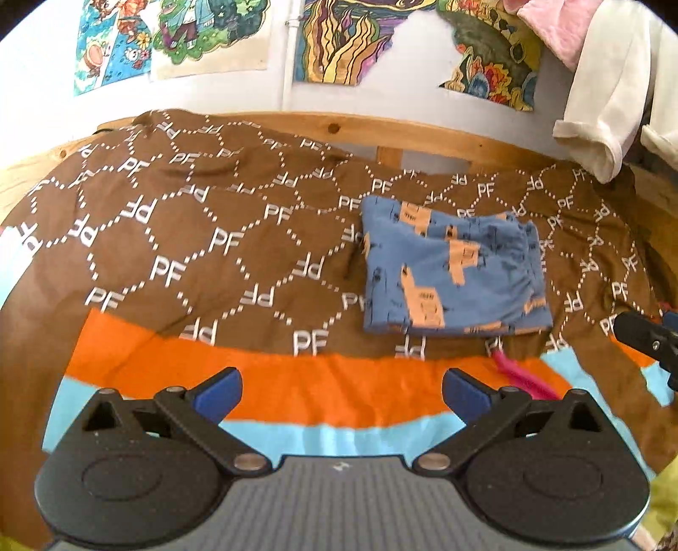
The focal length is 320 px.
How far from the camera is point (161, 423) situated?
0.242ft

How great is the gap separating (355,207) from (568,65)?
0.471 metres

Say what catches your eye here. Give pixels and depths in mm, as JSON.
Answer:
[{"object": "brown patterned bedspread", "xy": [191, 237], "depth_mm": 253}, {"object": "wooden bed rail", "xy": [382, 127], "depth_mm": 470}, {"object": "pink strip", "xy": [521, 373], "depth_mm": 238}]

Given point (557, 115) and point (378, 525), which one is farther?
point (557, 115)

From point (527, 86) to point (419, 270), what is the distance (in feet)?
1.808

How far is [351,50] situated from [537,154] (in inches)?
16.39

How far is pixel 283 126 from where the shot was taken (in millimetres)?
447

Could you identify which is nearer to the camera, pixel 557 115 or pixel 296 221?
pixel 296 221

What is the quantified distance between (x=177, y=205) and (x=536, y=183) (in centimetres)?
51.8

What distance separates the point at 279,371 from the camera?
227 millimetres

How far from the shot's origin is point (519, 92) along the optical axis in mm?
490

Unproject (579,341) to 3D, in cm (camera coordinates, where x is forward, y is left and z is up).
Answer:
(28.2, -26.8, -6.3)

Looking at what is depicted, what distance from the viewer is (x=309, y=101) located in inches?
19.21

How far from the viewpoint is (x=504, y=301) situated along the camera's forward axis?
28.6 cm

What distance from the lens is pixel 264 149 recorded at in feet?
1.223

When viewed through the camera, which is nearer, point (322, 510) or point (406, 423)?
point (322, 510)

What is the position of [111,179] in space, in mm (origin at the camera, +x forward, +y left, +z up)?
(215, 214, 98)

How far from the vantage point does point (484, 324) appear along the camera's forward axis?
0.269 metres
